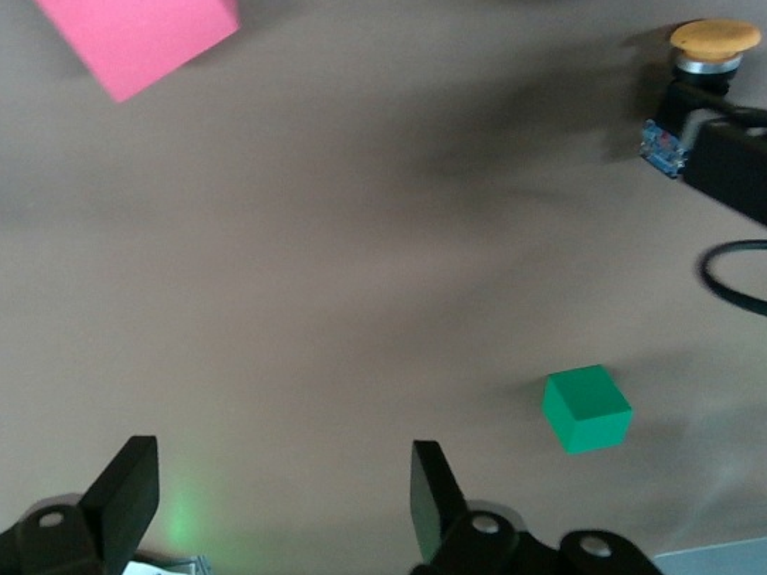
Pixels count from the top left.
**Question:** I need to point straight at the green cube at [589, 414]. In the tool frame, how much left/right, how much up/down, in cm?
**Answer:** 23.1 right; 7.8 down

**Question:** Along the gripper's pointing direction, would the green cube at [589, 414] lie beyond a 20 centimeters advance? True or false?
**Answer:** True.

